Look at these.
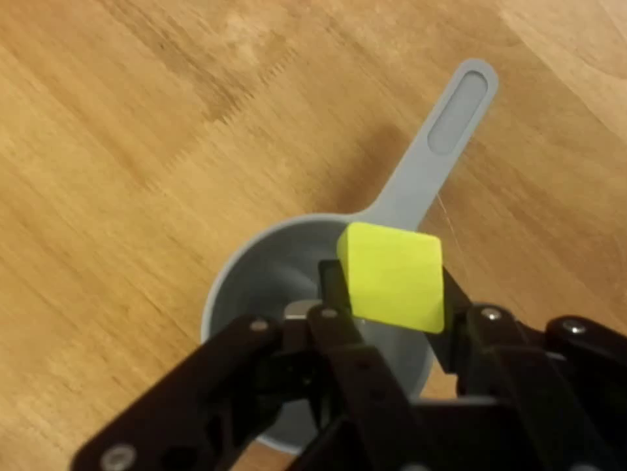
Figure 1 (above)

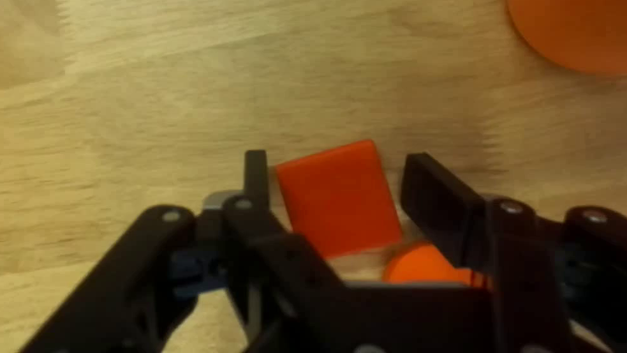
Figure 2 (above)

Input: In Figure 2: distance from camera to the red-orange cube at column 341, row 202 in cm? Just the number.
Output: 14.5
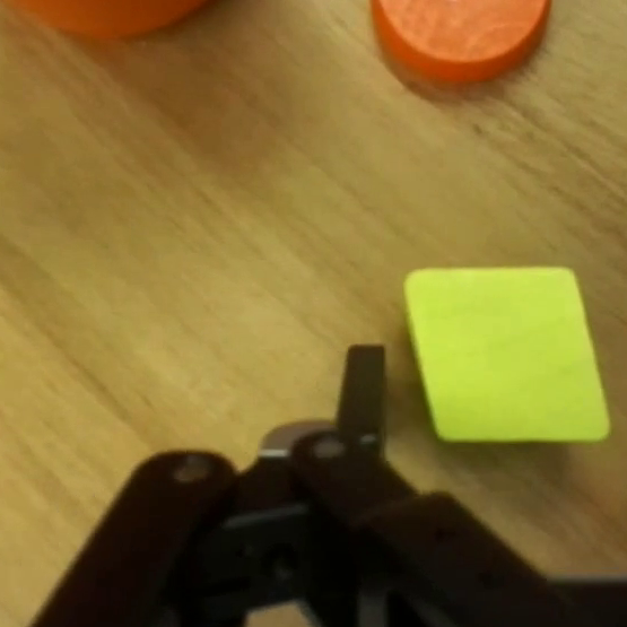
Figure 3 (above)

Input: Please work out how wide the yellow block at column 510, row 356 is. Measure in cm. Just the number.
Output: 2.9
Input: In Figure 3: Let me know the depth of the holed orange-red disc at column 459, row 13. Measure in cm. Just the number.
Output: 16.6
